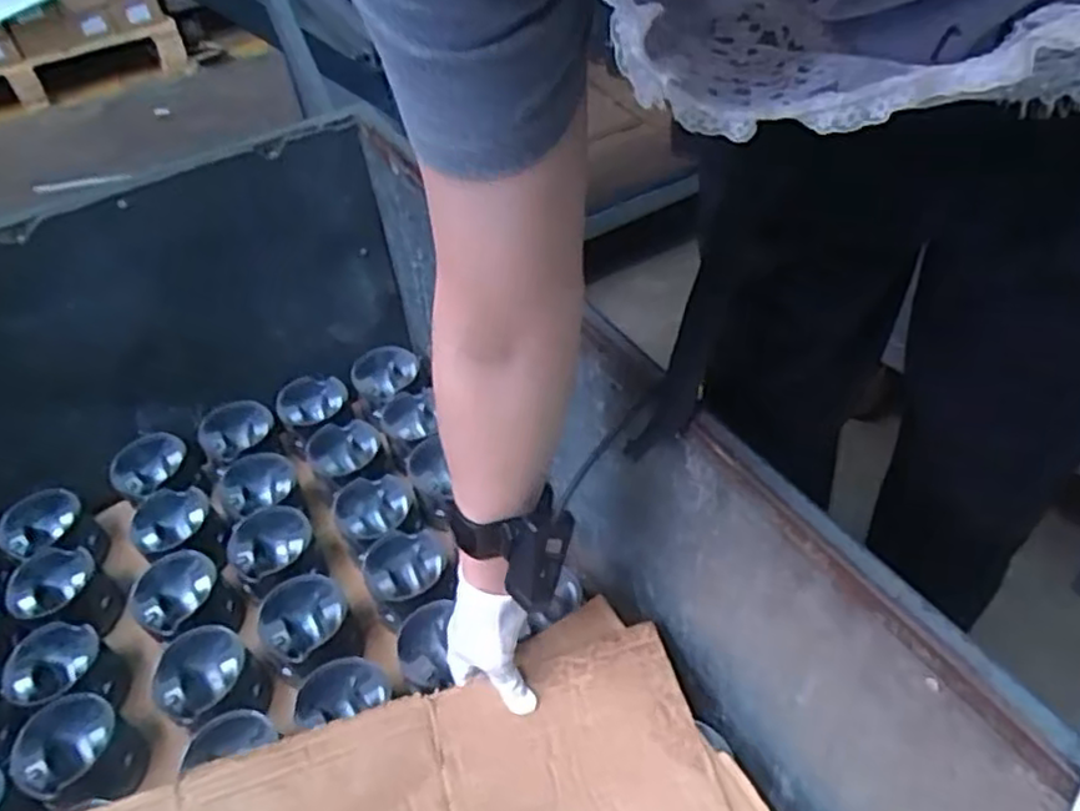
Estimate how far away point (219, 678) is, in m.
0.746
